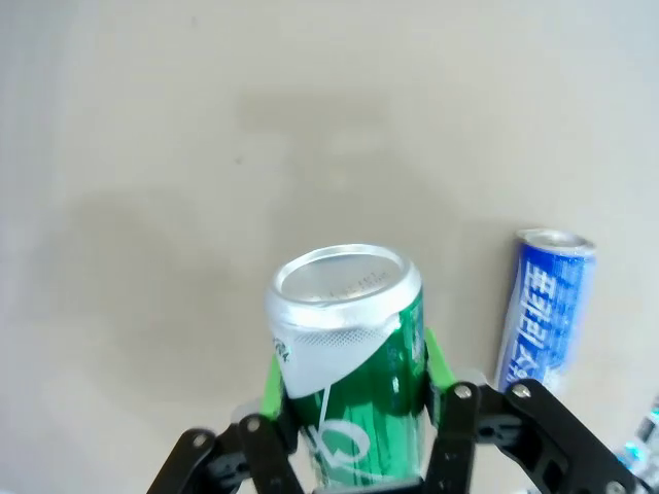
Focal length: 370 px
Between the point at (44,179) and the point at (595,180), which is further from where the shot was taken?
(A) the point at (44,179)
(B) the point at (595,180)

B

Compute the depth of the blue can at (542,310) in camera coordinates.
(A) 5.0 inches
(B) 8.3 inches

B

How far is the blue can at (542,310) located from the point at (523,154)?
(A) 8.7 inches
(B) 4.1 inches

B

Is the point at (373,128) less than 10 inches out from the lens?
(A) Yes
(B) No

A

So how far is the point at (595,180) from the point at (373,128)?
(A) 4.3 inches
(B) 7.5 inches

B

